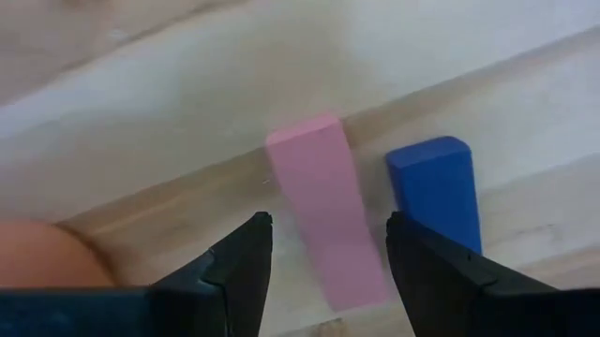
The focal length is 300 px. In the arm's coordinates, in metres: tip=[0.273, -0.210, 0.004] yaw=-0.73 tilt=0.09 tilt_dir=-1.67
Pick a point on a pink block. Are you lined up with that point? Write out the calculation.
Pink block: pixel (322, 220)
Where the gripper would land: (330, 224)
Gap right in the image ≈ -0.003 m
Gap up in the image ≈ 0.002 m
Image right, in the arm's axes = (cos(yaw), sin(yaw)) = (cos(-0.73), sin(-0.73)) = (0.745, -0.667)
Image up, in the arm's axes = (-sin(yaw), cos(yaw)) = (0.667, 0.745)
Move = gap right × image right + gap up × image up = -0.003 × (0.745, -0.667) + 0.002 × (0.667, 0.745) = (-0.001, 0.003) m
Goal = tip + move = (0.273, -0.210) + (-0.001, 0.003) = (0.272, -0.207) m
Distance to move = √((-0.001)² + 0.003²) = 0.003 m
Lined up (within 0.02 m)? 0.003 < 0.02, so yes
